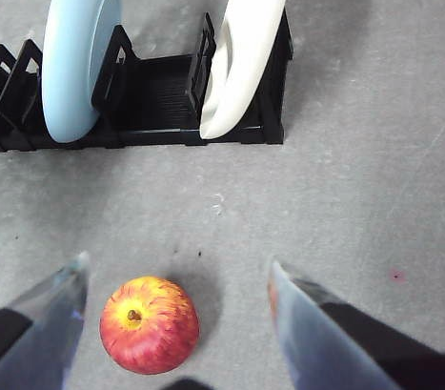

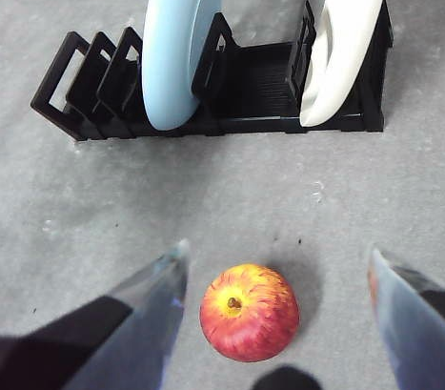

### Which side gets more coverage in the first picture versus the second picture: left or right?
Right

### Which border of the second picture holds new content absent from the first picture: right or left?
Left

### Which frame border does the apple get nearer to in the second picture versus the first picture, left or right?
Right

